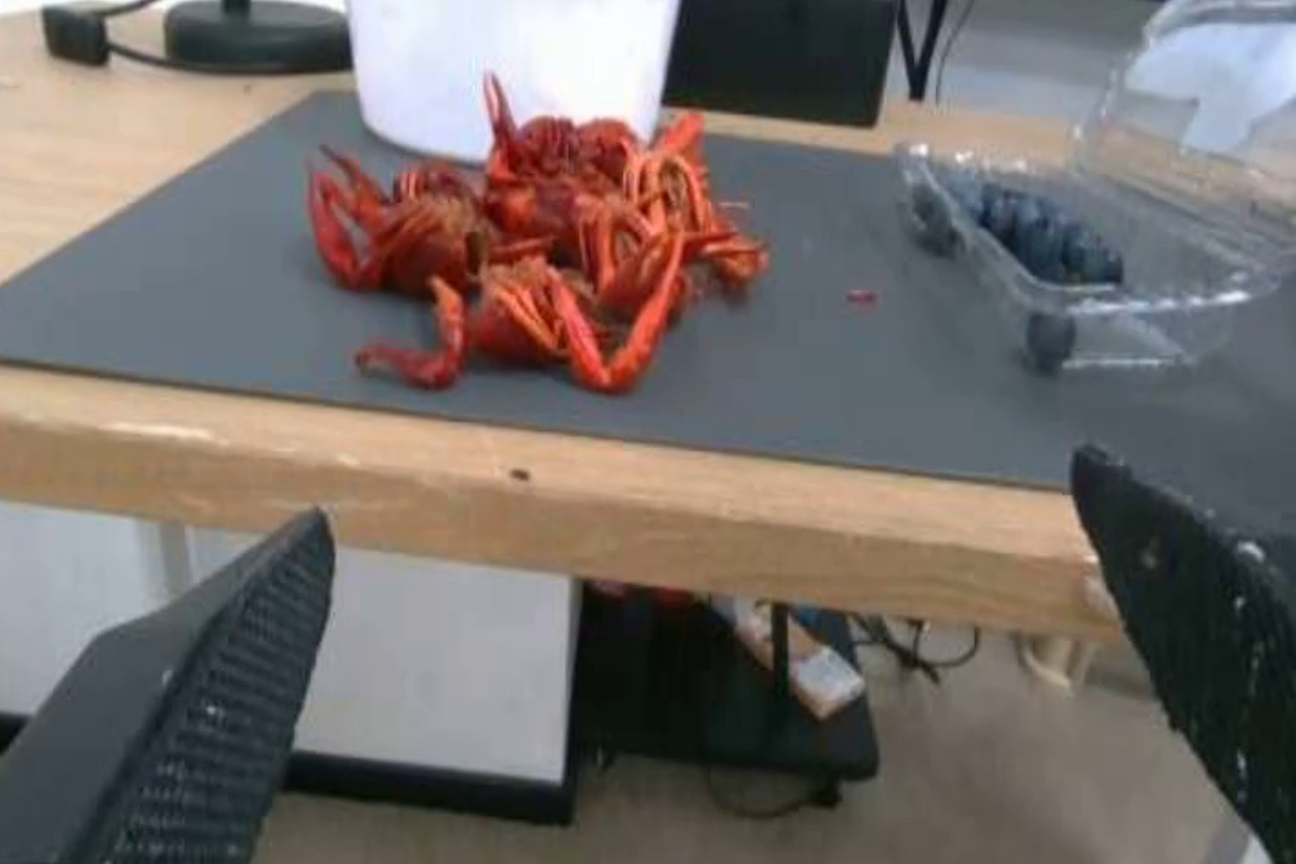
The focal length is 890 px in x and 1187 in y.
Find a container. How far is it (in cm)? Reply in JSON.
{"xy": [571, 17], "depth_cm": 47.7}
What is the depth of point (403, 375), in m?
0.297
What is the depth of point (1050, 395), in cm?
33.4
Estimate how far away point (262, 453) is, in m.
0.260
